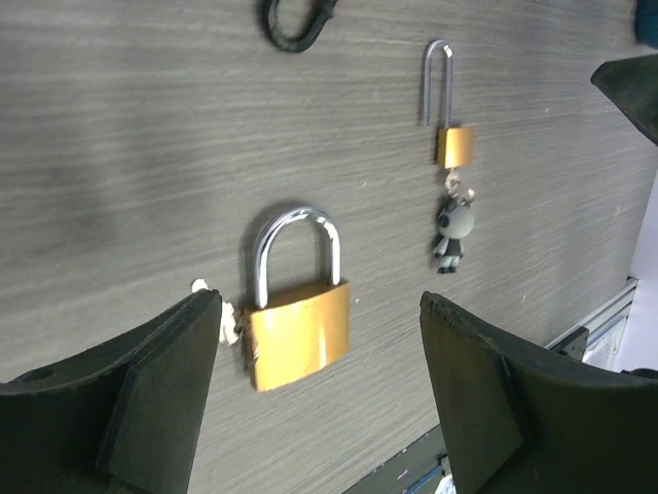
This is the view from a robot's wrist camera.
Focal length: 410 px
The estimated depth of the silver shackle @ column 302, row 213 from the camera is 8.6 inches.
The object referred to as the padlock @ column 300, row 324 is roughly 3.9 inches long.
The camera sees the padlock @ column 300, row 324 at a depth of 8.9 inches.
